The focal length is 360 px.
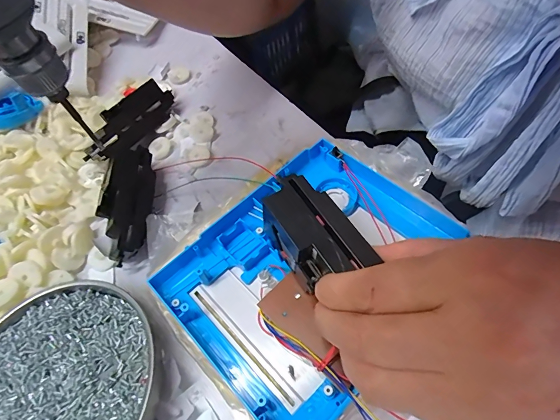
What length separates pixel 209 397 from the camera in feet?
0.746

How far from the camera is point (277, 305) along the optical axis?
0.215m

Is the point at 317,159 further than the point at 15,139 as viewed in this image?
No

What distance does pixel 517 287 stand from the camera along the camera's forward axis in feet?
0.398

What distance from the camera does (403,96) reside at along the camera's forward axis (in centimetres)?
36.9

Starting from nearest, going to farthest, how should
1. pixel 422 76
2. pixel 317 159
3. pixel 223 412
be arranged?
pixel 223 412 < pixel 422 76 < pixel 317 159

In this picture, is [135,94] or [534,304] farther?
[135,94]

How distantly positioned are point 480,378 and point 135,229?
24.3 centimetres

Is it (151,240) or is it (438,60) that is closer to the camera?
(438,60)

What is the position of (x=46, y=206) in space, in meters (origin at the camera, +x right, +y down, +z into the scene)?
(-0.198, -0.003, 0.306)

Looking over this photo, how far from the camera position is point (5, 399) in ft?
0.753

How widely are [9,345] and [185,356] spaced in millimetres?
119

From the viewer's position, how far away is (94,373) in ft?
0.772

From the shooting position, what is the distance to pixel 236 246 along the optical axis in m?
0.247

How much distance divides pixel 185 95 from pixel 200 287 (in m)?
0.239

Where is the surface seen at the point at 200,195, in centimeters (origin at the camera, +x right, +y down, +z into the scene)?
(-6.9, -1.3, 31.4)

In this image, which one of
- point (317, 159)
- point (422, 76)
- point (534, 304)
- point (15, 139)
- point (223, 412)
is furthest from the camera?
point (15, 139)

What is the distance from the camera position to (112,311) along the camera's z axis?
25.2cm

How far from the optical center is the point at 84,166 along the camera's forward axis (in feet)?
1.072

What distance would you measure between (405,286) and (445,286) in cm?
1.5

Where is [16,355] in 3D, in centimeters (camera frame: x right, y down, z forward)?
(-17.7, 9.7, 24.2)

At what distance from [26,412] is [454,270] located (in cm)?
26.4

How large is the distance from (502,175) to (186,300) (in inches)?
8.48
